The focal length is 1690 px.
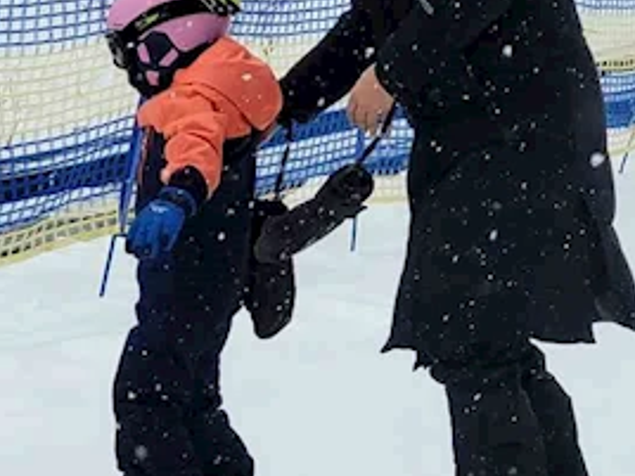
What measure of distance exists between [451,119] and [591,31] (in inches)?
291

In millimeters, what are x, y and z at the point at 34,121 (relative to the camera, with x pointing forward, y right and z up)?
(6724, -1128, 463)

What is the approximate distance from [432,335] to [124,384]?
2.58 ft

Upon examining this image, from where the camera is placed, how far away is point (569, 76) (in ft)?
11.2

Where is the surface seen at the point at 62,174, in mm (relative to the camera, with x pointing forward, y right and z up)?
(6886, -1038, 261)

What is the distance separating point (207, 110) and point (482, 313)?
733 mm

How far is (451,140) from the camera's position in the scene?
3387 mm

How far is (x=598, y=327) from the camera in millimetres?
6345

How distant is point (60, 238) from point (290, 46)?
5.80 ft

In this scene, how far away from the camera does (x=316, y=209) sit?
11.5 feet

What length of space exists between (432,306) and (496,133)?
14.4 inches

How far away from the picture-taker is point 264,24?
7928 millimetres

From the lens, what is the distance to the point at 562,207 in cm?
338

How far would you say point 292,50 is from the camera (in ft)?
26.7

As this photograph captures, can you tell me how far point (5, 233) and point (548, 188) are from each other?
3718 mm

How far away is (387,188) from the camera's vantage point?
893 cm

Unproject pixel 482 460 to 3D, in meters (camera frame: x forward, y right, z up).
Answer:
(3.41, 0.33, -0.44)

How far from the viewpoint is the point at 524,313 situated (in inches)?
133
